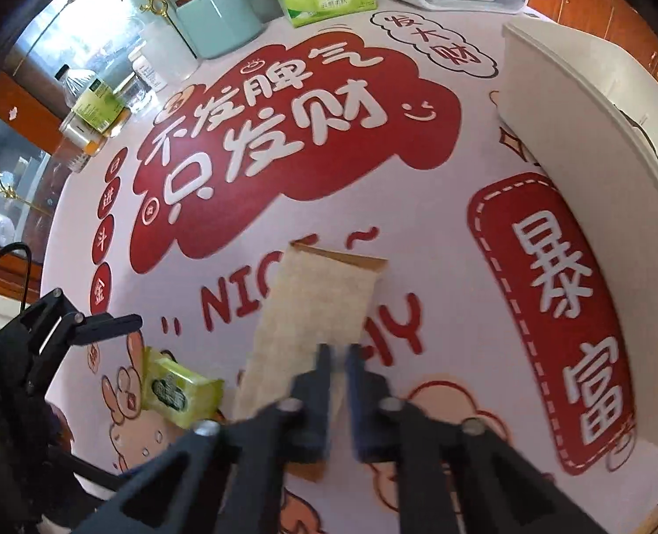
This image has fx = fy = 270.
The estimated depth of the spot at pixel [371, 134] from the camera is 174 mm.
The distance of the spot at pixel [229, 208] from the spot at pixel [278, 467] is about 171 mm.
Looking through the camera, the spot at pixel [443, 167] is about 154 mm away.
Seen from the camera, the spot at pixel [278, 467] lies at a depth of 53 mm.
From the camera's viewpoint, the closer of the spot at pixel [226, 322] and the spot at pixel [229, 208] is the spot at pixel [226, 322].
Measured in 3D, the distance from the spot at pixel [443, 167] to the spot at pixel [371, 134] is 57 mm.
